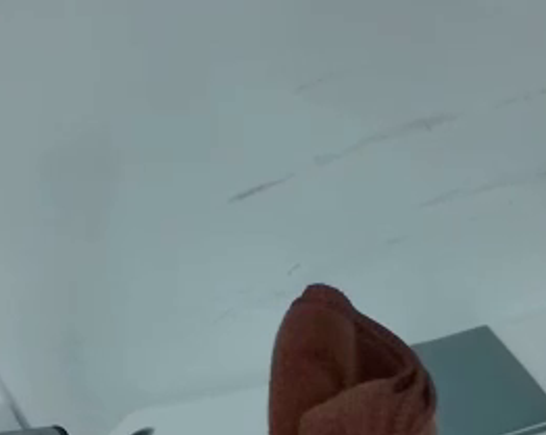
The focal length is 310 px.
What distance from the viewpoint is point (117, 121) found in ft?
1.927

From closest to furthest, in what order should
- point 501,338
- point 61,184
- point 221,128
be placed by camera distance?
point 501,338, point 221,128, point 61,184

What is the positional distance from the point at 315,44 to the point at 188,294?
0.460 meters

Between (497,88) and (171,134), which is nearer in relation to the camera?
(497,88)

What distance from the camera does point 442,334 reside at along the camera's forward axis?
41.5 cm

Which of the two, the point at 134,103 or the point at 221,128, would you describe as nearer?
the point at 221,128

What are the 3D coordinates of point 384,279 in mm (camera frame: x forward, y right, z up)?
(447, 167, -89)

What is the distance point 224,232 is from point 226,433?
322 mm

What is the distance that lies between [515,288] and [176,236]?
56.5 cm

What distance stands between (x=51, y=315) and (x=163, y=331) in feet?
1.201

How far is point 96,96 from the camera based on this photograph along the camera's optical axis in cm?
60.1

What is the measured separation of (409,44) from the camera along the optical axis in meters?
0.429

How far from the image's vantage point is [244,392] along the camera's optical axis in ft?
1.661

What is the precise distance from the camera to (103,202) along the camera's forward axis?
610 millimetres

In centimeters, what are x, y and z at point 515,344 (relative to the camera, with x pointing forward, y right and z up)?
(32.6, 32.9, -15.5)

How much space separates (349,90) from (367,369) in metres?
0.440

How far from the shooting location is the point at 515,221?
38.5 centimetres

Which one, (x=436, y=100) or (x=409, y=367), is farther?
(x=436, y=100)

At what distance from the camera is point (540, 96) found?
37.1 centimetres

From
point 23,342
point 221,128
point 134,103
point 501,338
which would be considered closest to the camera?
point 501,338

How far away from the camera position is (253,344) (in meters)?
0.518

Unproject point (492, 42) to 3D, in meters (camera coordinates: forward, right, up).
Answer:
(0.391, 0.302, 0.275)

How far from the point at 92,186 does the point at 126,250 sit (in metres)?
0.150
